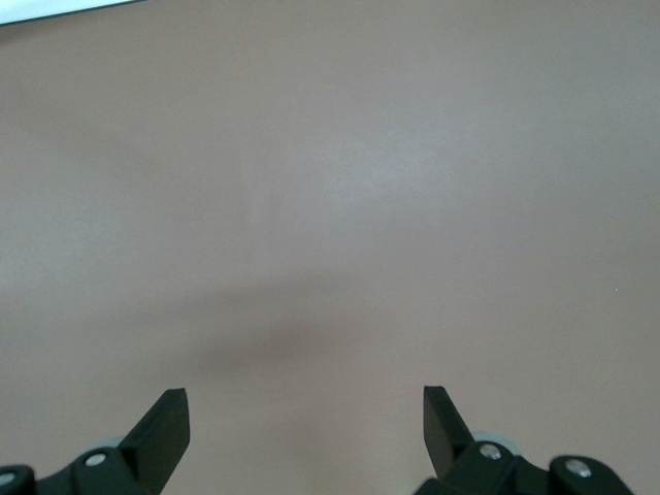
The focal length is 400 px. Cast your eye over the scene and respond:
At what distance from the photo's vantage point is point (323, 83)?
2.046 ft

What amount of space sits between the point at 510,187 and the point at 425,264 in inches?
7.20

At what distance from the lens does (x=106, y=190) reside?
64.1 centimetres

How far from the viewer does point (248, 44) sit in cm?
62.0

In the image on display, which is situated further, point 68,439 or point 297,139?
point 68,439

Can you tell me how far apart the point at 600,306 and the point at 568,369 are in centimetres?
11.6

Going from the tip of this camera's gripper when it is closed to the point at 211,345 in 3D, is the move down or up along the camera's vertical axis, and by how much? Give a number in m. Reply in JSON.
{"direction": "down", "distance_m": 0.101}

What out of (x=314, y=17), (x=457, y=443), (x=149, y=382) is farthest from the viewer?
(x=149, y=382)

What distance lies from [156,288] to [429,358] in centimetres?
46.4

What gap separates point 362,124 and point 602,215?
411 millimetres

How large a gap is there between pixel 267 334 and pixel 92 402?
12.77 inches

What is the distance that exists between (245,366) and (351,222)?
0.30 meters

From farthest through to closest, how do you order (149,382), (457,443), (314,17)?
(149,382) > (314,17) > (457,443)

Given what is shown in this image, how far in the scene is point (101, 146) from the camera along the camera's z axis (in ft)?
2.09

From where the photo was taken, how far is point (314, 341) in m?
0.66

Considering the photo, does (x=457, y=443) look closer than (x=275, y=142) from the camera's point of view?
Yes

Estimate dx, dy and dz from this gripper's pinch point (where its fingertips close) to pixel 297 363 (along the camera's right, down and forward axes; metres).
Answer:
(-0.047, 0.130, 0.498)

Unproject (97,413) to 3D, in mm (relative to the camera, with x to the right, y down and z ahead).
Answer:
(-400, 279, 672)

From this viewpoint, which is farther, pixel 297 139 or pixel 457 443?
pixel 297 139

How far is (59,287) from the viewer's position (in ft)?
2.15

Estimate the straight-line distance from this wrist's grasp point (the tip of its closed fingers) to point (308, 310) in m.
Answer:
0.49

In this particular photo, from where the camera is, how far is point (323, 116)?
0.63m

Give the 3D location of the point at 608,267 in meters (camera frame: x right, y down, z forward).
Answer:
(0.447, 0.030, 0.640)

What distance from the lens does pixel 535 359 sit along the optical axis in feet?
2.14

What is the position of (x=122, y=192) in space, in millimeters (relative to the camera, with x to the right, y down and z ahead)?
(-340, -92, 641)

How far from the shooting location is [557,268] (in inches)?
25.26

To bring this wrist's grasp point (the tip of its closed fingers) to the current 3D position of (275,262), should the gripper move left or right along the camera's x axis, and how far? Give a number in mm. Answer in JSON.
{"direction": "left", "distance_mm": 81}
